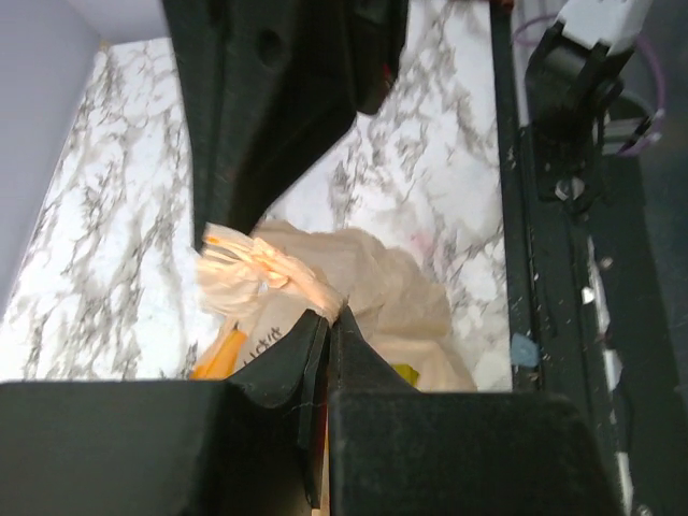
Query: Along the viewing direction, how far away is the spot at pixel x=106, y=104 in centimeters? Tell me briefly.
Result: About 73.7 cm.
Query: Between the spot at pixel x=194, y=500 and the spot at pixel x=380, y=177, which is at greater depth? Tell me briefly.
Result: The spot at pixel x=380, y=177 is further.
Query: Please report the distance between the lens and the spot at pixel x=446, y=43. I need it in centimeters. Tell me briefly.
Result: About 62.0 cm.
